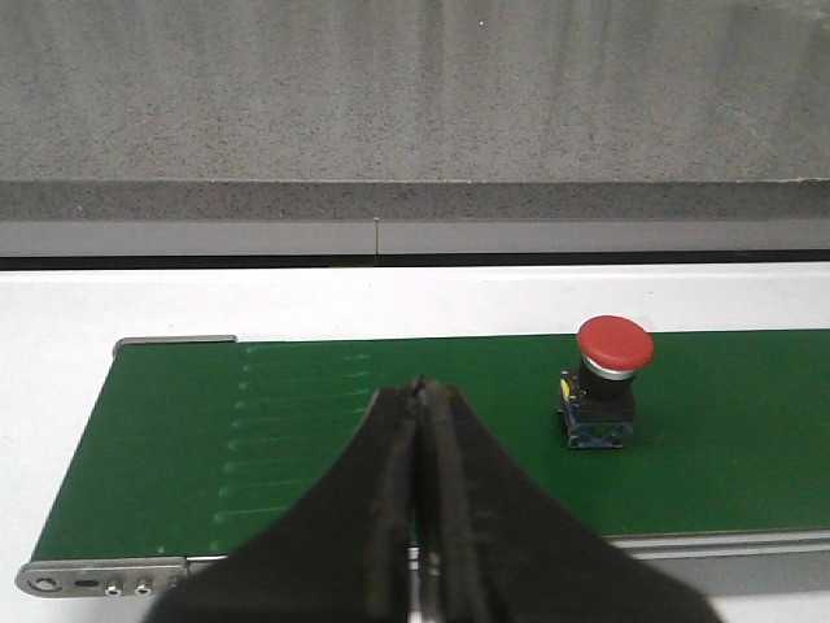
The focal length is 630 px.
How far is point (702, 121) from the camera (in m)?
0.646
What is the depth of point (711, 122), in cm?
64.4
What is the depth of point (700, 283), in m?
0.596
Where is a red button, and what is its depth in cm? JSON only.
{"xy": [615, 343], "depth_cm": 33.8}
